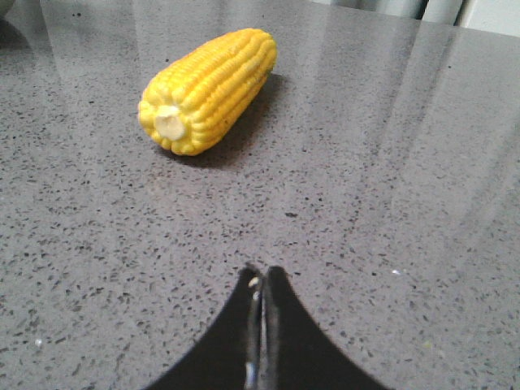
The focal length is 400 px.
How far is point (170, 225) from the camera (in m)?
0.188
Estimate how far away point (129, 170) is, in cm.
21.8
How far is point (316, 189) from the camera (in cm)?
22.4
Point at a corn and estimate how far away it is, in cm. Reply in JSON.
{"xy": [193, 101], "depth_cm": 20.5}
